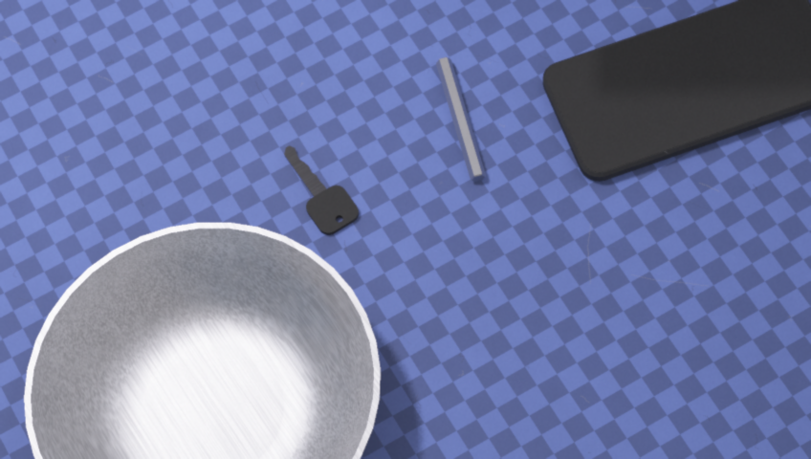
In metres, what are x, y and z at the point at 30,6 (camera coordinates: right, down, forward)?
(-0.209, -0.124, 1.104)

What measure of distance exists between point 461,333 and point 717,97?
0.187 metres

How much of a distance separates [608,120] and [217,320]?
0.754 ft

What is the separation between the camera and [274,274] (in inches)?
39.36

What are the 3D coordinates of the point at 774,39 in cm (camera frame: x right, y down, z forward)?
(19.7, -10.1, 105.6)

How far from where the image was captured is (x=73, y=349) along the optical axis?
0.987 m

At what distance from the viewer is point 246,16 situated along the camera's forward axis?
3.582 feet

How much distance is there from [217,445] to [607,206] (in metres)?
0.236

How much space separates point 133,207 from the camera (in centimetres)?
104.5

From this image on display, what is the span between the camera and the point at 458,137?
1.047 metres

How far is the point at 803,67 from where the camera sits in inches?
41.24

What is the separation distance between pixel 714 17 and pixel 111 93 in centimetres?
32.9

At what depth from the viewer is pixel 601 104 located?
1045mm

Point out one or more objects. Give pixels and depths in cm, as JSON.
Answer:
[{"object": "key", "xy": [323, 198], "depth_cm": 103.8}]

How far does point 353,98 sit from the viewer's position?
3.496 feet

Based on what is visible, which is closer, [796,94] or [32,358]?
[32,358]
